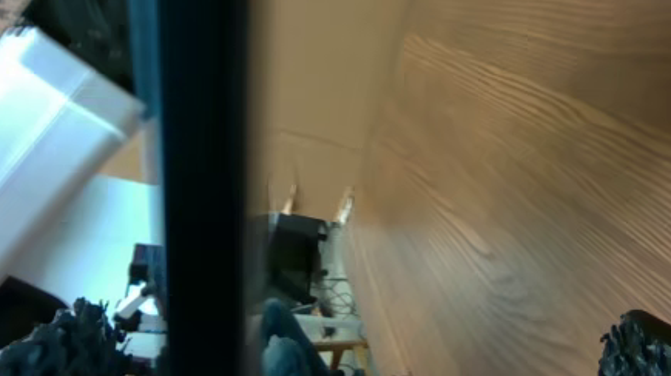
Input: please estimate depth for the point at (0, 230)
Use centimeters. Round it. Leave out the unit.
Output: 23
Input: Can you tell how far the point at (33, 36) is from the camera? Use centimeters. Round it. Leave out the unit.
Output: 18
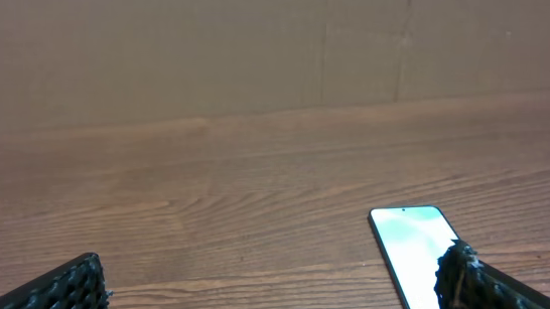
Input: please estimate depth for the point at (274, 31)
Use centimeters. Round it. Leave out the unit.
Output: 56
Input: Can you tell how far the point at (342, 137) is from the camera? Use centimeters. Round it. Leave out the unit.
Output: 52
